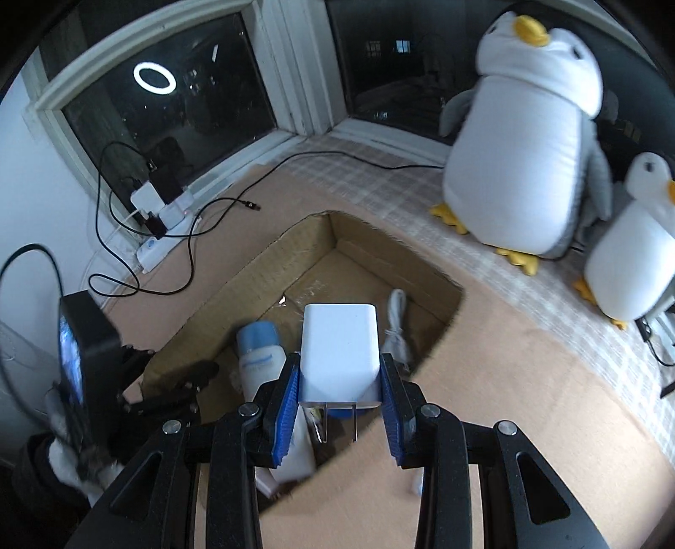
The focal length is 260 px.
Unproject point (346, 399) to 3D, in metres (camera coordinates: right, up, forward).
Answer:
(0.003, -0.045, 0.104)

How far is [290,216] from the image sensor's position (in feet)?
1.155

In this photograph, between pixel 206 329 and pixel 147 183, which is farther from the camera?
pixel 147 183

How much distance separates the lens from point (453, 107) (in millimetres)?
227

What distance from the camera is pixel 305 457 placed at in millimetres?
169

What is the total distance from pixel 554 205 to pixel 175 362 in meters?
0.404

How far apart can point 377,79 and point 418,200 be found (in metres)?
0.262

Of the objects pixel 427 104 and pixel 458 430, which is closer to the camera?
pixel 458 430

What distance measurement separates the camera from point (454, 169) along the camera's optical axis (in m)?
0.252

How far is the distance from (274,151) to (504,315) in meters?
0.499

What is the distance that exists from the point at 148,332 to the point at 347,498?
32.1 cm

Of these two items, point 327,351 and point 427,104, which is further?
point 427,104

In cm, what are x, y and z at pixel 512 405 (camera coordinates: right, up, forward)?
(15.8, -10.2, 18.3)

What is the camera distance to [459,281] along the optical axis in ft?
0.846

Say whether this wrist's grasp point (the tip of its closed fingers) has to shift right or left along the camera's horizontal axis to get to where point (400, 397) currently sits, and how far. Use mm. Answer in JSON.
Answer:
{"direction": "right", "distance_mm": 21}

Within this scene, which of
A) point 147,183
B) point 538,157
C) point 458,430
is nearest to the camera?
point 458,430

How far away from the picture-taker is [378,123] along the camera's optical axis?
431mm

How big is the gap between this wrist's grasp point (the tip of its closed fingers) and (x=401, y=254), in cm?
12.7

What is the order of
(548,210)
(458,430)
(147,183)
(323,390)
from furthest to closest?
(147,183), (548,210), (323,390), (458,430)

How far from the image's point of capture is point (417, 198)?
33.5 centimetres

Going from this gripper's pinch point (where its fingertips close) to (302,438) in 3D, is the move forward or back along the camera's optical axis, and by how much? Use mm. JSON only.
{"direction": "forward", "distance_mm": 48}

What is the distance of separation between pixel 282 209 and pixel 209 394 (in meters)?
0.267

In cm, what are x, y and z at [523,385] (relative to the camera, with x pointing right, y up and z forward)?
(17.4, -8.7, 18.9)

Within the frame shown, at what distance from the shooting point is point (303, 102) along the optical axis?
424 mm

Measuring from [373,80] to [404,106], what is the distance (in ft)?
0.263

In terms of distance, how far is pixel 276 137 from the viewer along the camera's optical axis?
47.6 cm

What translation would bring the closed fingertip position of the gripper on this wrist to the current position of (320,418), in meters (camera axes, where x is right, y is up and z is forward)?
(-0.016, -0.063, 0.061)
